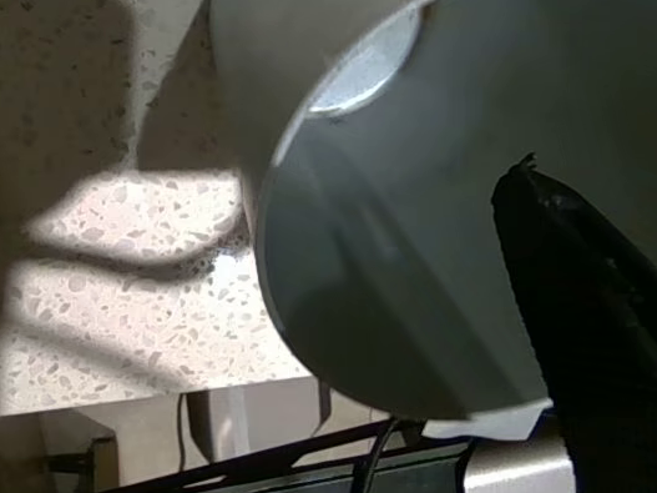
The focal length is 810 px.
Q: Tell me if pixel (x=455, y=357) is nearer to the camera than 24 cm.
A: yes
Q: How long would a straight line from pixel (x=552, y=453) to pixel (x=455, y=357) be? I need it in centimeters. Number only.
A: 25.5
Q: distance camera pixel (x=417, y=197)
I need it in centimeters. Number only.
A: 19.2
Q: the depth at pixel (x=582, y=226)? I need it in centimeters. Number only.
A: 11.1
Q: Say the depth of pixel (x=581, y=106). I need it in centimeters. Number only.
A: 16.3
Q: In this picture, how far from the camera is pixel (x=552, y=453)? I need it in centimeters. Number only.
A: 39.3
